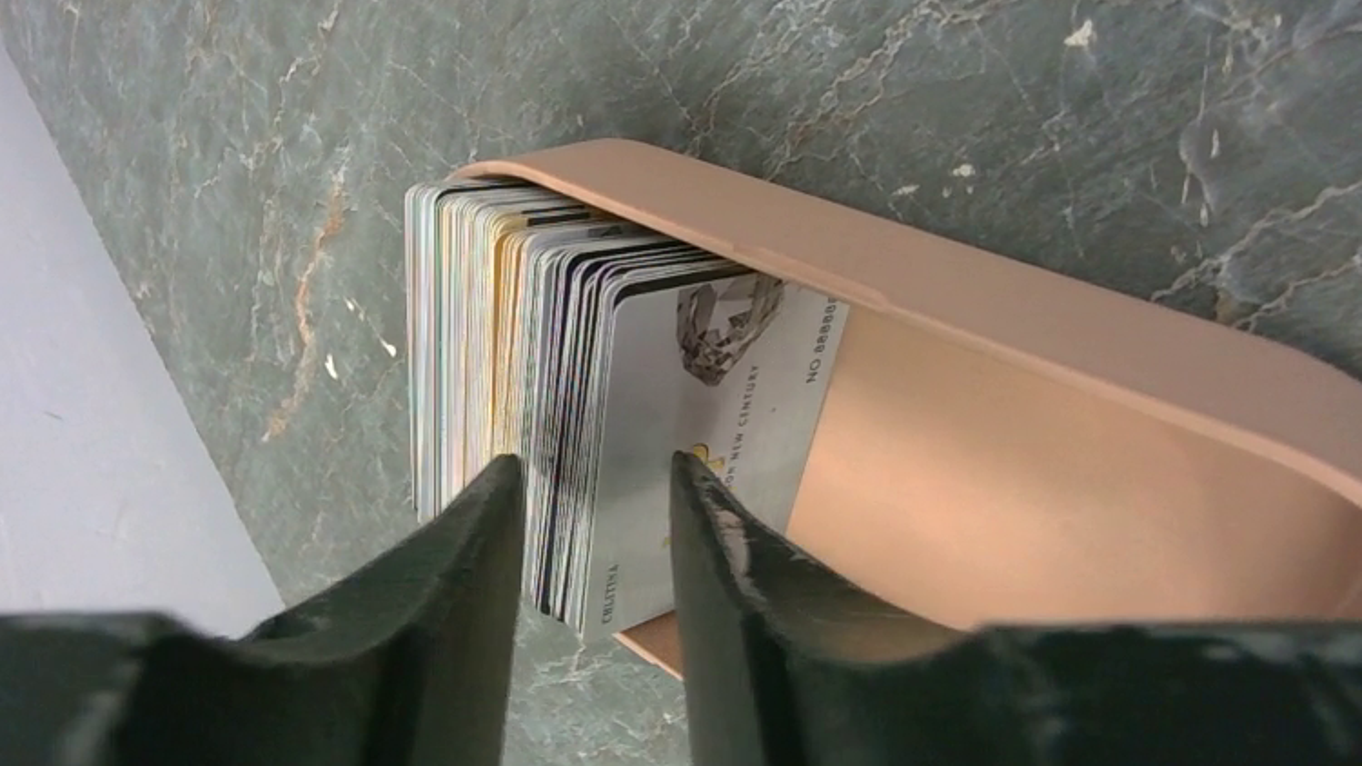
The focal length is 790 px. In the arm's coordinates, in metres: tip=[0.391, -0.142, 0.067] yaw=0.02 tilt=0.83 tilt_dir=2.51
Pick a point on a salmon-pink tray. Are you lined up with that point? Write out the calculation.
Salmon-pink tray: pixel (1057, 427)
Spot straight below the gripper: (594, 470)
Offset right in the picture ≈ 0.066 m
Offset up in the picture ≈ 0.013 m
Picture right, in the arm's axes = (cos(yaw), sin(yaw)) = (cos(0.02), sin(0.02)) = (1.000, 0.020)
Picture up, in the arm's axes = (-sin(yaw), cos(yaw)) = (-0.020, 1.000)
Move = offset right × picture right + offset up × picture up = 0.066 × (1.000, 0.020) + 0.013 × (-0.020, 1.000) = (0.066, 0.014) m
Goal = tip + move = (0.391, -0.142) + (0.066, 0.014) = (0.457, -0.128) m
Distance to move = √(0.066² + 0.014²) = 0.067 m
Lined up (within 0.02 m)? 0.067 ≥ 0.02, so no
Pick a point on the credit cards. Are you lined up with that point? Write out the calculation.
Credit cards: pixel (549, 336)
Spot straight below the gripper: (594, 470)
Offset right in the picture ≈ -0.006 m
Offset up in the picture ≈ 0.027 m
Picture right, in the arm's axes = (cos(yaw), sin(yaw)) = (cos(0.02), sin(0.02)) = (1.000, 0.020)
Picture up, in the arm's axes = (-sin(yaw), cos(yaw)) = (-0.020, 1.000)
Move = offset right × picture right + offset up × picture up = -0.006 × (1.000, 0.020) + 0.027 × (-0.020, 1.000) = (-0.007, 0.027) m
Goal = tip + move = (0.391, -0.142) + (-0.007, 0.027) = (0.384, -0.115) m
Distance to move = √((-0.007)² + 0.027²) = 0.028 m
Lined up (within 0.02 m)? 0.028 ≥ 0.02, so no
